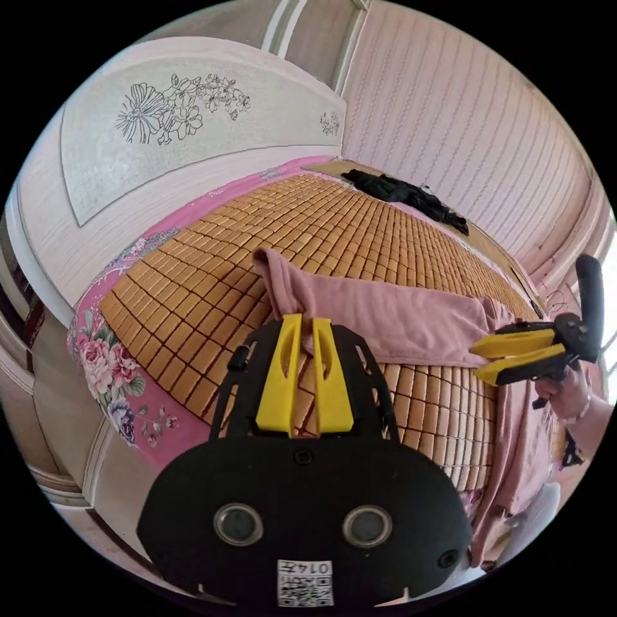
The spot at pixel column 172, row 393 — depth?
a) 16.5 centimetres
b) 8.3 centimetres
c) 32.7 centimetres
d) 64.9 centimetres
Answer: a) 16.5 centimetres
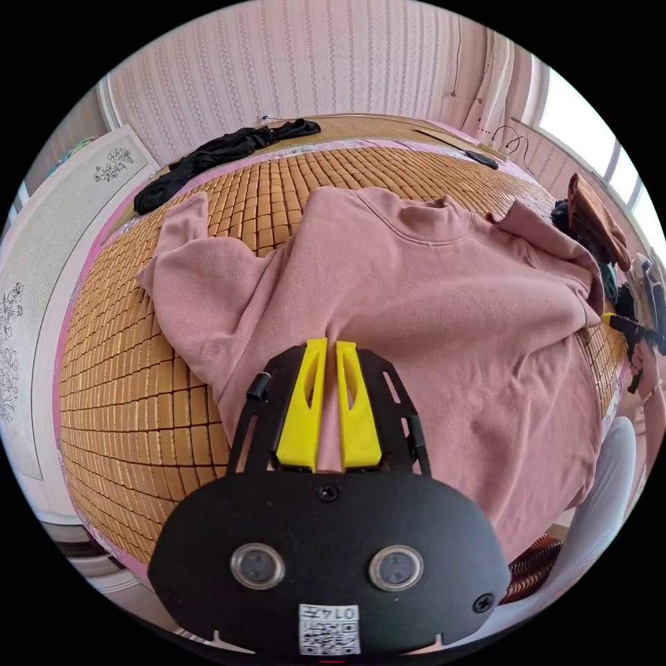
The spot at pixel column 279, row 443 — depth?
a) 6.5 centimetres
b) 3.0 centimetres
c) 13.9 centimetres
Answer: a) 6.5 centimetres
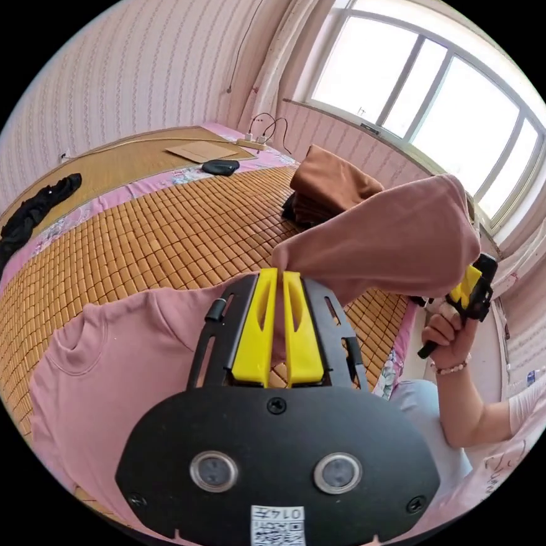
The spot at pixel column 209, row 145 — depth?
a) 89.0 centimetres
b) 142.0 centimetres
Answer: a) 89.0 centimetres
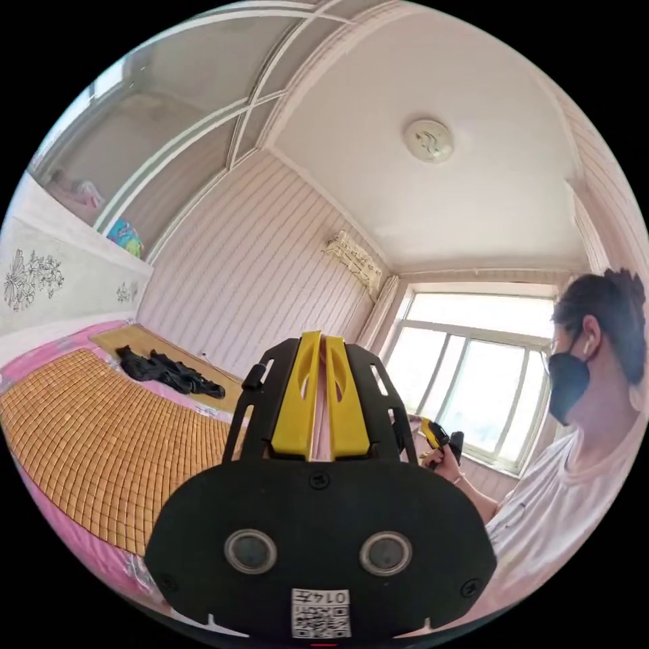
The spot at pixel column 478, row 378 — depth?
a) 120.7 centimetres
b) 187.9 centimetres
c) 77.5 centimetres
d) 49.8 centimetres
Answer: b) 187.9 centimetres
